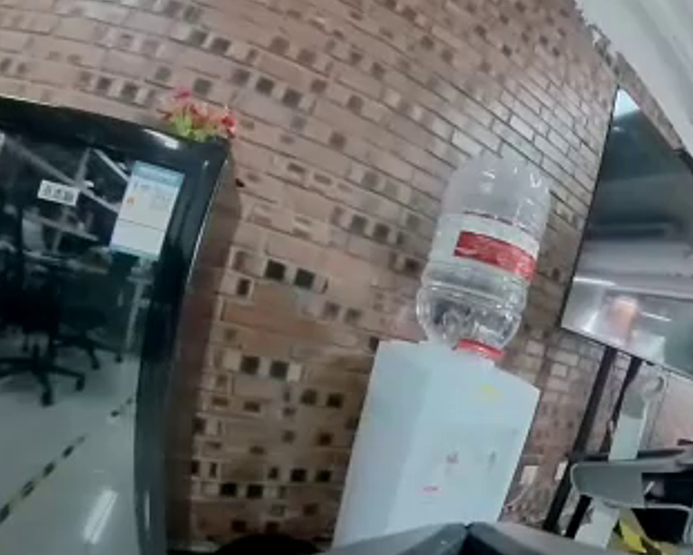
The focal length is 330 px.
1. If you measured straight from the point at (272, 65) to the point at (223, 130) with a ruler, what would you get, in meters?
0.269 m
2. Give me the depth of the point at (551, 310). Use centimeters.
116.7 cm
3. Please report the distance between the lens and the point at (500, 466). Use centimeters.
61.4 cm
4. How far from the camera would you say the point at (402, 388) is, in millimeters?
664 mm
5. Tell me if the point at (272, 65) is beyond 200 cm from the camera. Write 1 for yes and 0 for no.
0
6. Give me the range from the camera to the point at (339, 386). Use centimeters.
96.1 cm
